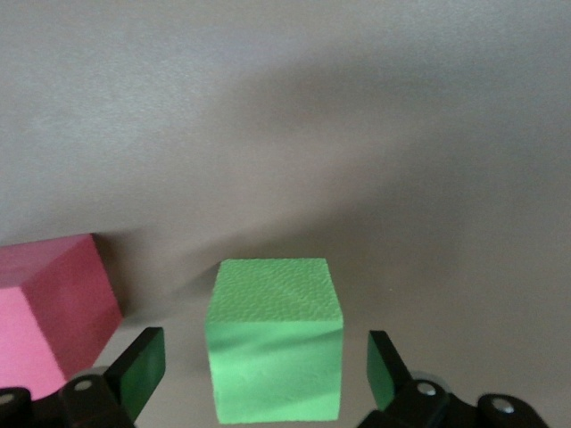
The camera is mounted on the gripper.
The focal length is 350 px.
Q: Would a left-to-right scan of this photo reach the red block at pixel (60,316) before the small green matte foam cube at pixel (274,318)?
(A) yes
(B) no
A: A
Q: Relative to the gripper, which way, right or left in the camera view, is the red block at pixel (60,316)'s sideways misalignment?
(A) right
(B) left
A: B
